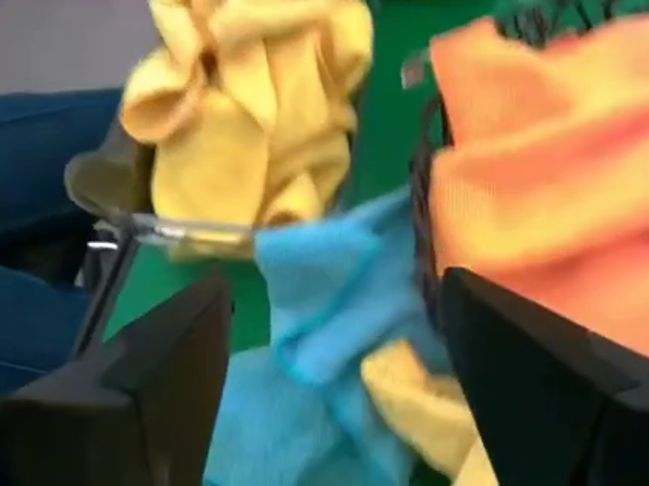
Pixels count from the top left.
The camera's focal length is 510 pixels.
Is the target, the loose yellow towel at <422, 395>, left or right of where the fingers are?
Right.
Please estimate how far the loose yellow towel at <422, 395> lies ahead of the gripper tips along its pointing axis.
10.0 cm.
Give me the fingertip distance to the loose blue towel at <321, 293>.
14.3 cm.
